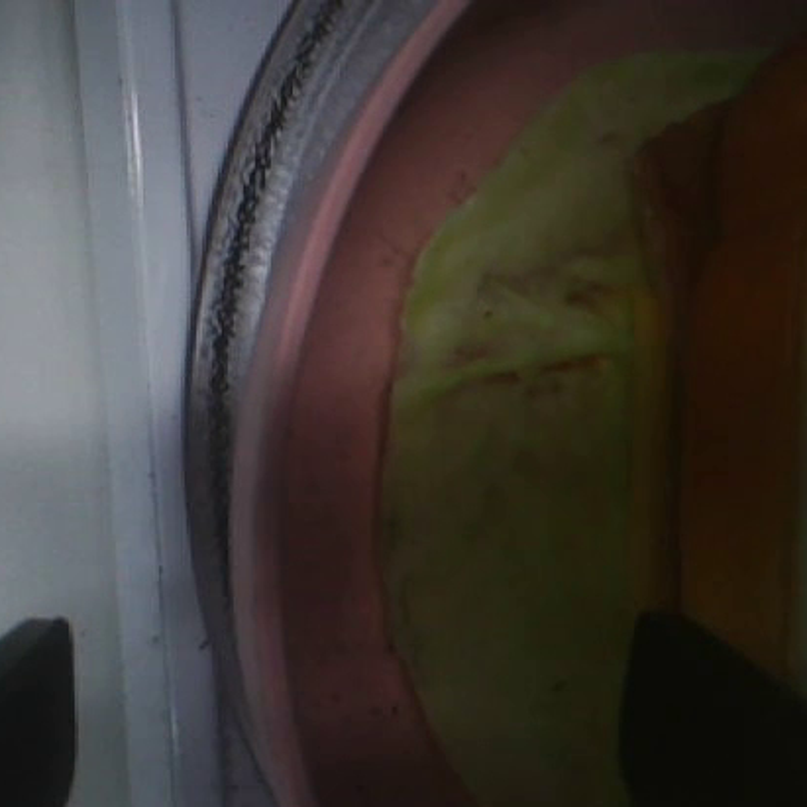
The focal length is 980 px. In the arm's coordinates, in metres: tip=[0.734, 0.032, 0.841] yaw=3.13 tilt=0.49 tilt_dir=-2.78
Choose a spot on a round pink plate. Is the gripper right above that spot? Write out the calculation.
Round pink plate: pixel (315, 591)
Where the gripper would land: (240, 596)
Offset right in the image ≈ 0.010 m
Offset up in the image ≈ 0.001 m
Image right, in the arm's axes = (cos(yaw), sin(yaw)) = (cos(3.13), sin(3.13)) = (-1.000, 0.012)
Image up, in the arm's axes = (-sin(yaw), cos(yaw)) = (-0.012, -1.000)
Move = offset right × image right + offset up × image up = 0.010 × (-1.000, 0.012) + 0.001 × (-0.012, -1.000) = (-0.010, -0.001) m
New position = tip + move = (0.734, 0.032) + (-0.010, -0.001) = (0.724, 0.031) m
Length of the move = √((-0.010)² + (-0.001)²) = 0.010 m
Lined up (within 0.02 m)? 0.010 < 0.02, so yes
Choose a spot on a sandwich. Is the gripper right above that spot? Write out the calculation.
Sandwich: pixel (548, 511)
Where the gripper would land: (240, 596)
Offset right in the image ≈ 0.047 m
Offset up in the image ≈ 0.012 m
Image right, in the arm's axes = (cos(yaw), sin(yaw)) = (cos(3.13), sin(3.13)) = (-1.000, 0.012)
Image up, in the arm's axes = (-sin(yaw), cos(yaw)) = (-0.012, -1.000)
Move = offset right × image right + offset up × image up = 0.047 × (-1.000, 0.012) + 0.012 × (-0.012, -1.000) = (-0.047, -0.011) m
New position = tip + move = (0.734, 0.032) + (-0.047, -0.011) = (0.687, 0.021) m
Length of the move = √((-0.047)² + (-0.011)²) = 0.048 m
Lined up (within 0.02 m)? 0.048 ≥ 0.02, so no
